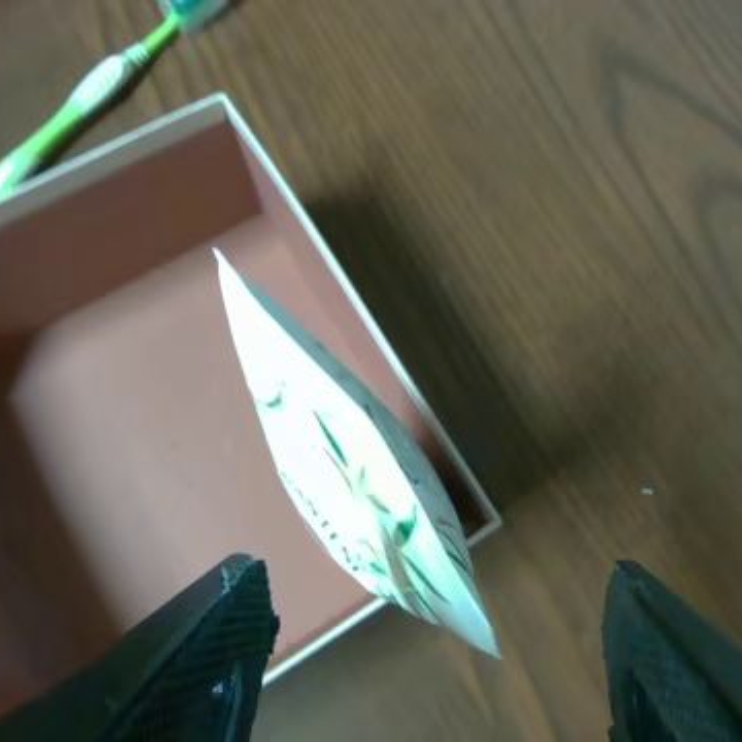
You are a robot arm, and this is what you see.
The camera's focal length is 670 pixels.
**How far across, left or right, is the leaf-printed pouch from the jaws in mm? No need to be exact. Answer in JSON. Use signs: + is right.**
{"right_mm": -16}

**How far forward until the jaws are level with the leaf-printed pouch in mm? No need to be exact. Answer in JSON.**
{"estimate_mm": 54}

